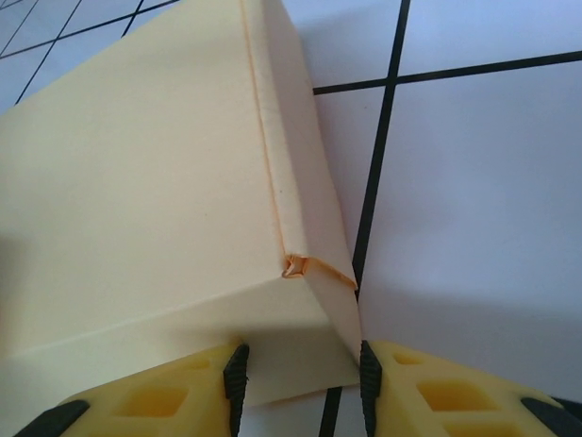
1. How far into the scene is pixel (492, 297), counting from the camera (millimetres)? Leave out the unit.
93
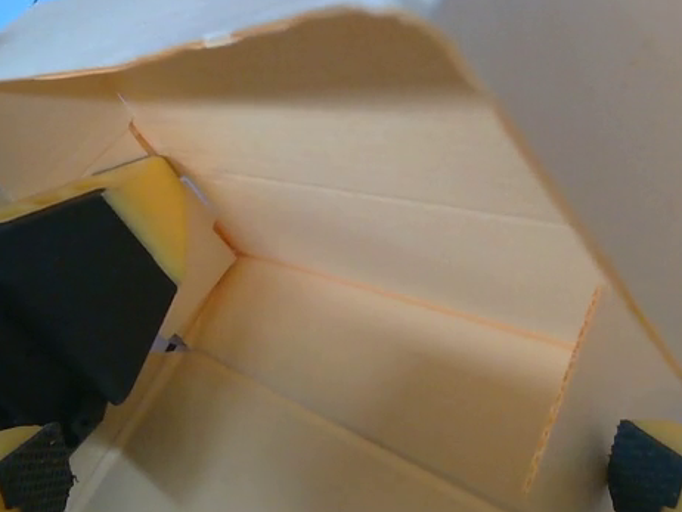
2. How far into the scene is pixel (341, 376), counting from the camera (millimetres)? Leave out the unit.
166
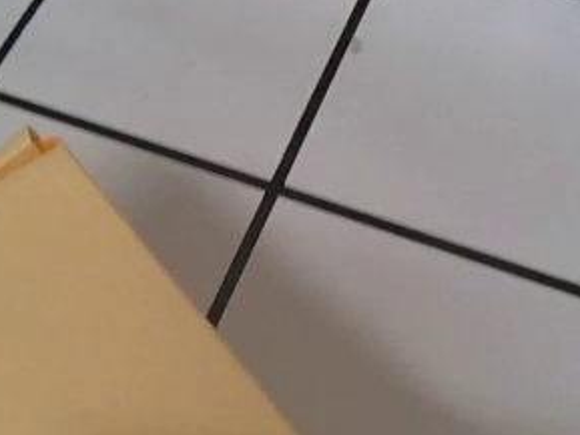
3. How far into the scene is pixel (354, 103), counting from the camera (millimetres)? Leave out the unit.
240
